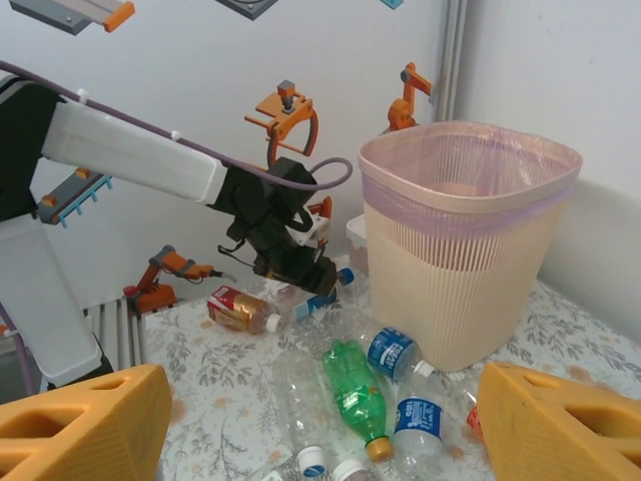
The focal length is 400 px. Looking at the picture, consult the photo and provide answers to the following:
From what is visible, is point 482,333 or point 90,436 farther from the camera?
point 482,333

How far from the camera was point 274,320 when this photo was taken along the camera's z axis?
2.134 ft

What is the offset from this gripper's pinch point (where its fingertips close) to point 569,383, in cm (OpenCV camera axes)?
(4.9, -0.5, -1.5)

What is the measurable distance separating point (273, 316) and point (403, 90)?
536 mm

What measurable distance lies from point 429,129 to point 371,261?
0.23m

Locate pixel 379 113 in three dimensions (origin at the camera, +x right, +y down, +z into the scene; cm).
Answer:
(12.1, -26.5, 83.0)

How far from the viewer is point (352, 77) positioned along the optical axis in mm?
767

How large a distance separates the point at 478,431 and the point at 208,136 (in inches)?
24.34

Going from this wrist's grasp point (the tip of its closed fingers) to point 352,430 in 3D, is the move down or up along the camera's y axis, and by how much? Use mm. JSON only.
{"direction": "down", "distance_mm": 210}

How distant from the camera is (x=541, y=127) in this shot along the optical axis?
2.397 ft

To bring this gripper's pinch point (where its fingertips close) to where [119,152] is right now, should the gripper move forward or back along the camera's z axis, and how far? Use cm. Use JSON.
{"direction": "forward", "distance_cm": 27.9}

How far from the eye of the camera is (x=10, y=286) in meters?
0.35

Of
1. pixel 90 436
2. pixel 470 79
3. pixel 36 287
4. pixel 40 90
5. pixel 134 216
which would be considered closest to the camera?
pixel 90 436

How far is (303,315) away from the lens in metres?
0.69

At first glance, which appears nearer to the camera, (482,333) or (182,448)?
(182,448)

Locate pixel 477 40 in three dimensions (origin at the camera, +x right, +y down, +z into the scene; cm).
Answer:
(32.4, -41.5, 81.5)

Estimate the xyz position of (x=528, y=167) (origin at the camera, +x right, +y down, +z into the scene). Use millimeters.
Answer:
(303, -105, 576)

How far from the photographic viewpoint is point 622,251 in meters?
0.65

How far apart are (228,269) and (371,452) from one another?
1.655 feet

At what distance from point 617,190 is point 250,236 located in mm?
591

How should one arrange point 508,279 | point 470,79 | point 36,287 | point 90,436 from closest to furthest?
1. point 90,436
2. point 36,287
3. point 508,279
4. point 470,79

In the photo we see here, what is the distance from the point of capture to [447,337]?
1.778 ft

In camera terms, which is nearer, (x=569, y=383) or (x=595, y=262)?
(x=569, y=383)

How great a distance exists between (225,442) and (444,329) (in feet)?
1.07

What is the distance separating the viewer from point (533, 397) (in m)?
0.07

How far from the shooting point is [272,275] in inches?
24.66

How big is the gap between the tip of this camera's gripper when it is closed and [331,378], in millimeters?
485
